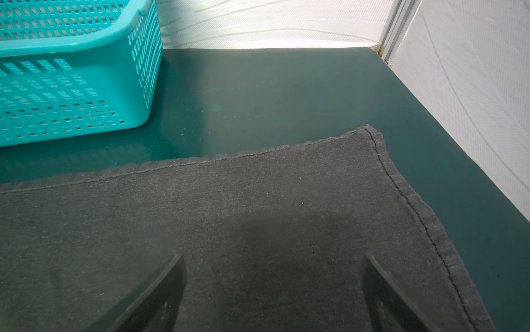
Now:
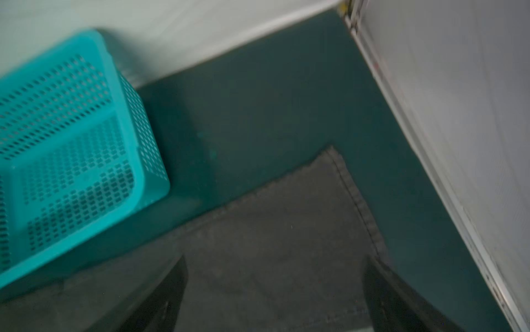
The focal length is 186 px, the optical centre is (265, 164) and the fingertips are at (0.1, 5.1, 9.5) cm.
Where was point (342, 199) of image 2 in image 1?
[382, 186]
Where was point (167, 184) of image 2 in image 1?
[146, 115]
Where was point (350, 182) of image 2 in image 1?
[392, 168]
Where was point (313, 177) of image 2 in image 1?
[341, 150]
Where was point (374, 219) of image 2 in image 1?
[436, 218]
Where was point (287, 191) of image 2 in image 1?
[303, 157]
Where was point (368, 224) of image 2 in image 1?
[426, 223]
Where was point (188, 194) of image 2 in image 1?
[164, 136]
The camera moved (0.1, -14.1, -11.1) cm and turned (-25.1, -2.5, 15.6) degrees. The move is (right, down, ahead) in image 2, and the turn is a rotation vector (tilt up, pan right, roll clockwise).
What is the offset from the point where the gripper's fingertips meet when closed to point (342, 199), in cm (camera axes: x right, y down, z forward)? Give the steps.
Match in image 1: (382, 186)
Lens distortion: small
Corrected for the turn = (382, 186) rotated by (25.1, 2.5, -15.6) degrees = (395, 64)
Parallax in y = 64 - 199 = -135 px
Pixels from centre = 64 - 164 = -100 px
Depth = (focal length * move down - pixels from centre * move ahead) / parallax = (186 * (-14.1) - (-100) * (-11.1)) / (-135) = (-2622.6 - 1110) / (-135) = -3732.6 / (-135) = 27.6 cm
Right of the camera ≈ 11.4 cm
Down from the camera ≈ 4.9 cm
From the fingertips = (right, down, depth) - fingertips = (11.4, 4.9, 27.6) - (0.1, 5.1, 9.5) = (11.3, -0.2, 18.1) cm
Is that point where the fingertips would close? no
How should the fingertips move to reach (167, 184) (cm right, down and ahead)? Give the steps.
Match in image 1: (146, 115)
Lens distortion: small
Corrected for the turn = (146, 115) rotated by (25.1, 2.5, -15.6) degrees = (113, 57)
Parallax in y = 57 - 184 = -127 px
Pixels from centre = 57 - 164 = -107 px
Depth = (focal length * move down - pixels from centre * move ahead) / parallax = (186 * (-14.1) - (-107) * (-11.1)) / (-127) = (-2622.6 - 1187.7) / (-127) = -3810.3 / (-127) = 30.0 cm
Right of the camera ≈ -15.9 cm
Down from the camera ≈ 3.0 cm
From the fingertips = (right, down, depth) - fingertips = (-15.9, 3.0, 30.0) - (0.1, 5.1, 9.5) = (-16.0, -2.1, 20.5) cm
Is that point where the fingertips would close? no
